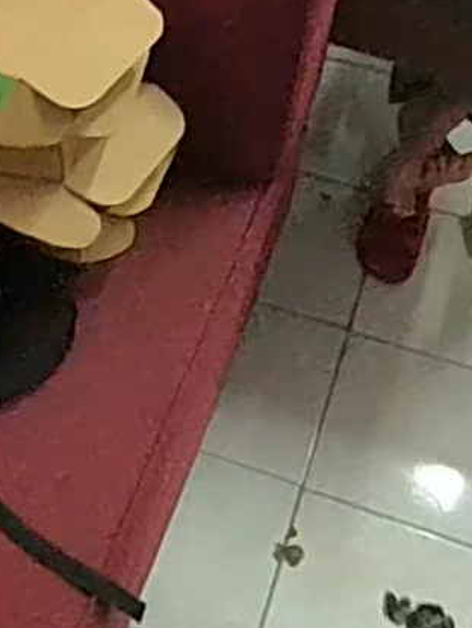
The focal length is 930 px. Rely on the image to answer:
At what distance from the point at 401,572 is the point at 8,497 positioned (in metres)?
0.712

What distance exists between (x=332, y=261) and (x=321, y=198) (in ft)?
0.369

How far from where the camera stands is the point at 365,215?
5.444ft

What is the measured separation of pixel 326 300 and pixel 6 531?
0.831 metres

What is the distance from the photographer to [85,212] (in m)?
1.022

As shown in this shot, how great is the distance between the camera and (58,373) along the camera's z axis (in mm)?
1140

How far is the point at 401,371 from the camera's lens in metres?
1.667

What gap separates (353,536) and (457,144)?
68.2 cm

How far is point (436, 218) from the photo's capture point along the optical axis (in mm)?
1686

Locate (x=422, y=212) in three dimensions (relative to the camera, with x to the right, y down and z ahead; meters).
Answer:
(0.314, -0.174, 1.639)

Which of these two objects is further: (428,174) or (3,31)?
(428,174)

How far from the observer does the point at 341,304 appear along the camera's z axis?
66.63 inches

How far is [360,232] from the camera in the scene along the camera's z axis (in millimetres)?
1669

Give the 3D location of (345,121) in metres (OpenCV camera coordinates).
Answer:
(0.196, -0.351, 1.730)

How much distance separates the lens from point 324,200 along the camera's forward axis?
5.568ft

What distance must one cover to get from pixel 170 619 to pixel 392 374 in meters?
0.592

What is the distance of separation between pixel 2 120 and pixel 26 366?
0.335 meters

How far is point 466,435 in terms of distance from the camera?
1630mm

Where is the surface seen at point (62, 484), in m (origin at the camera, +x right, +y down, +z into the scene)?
(-0.212, 0.209, 1.127)

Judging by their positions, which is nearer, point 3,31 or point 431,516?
point 3,31
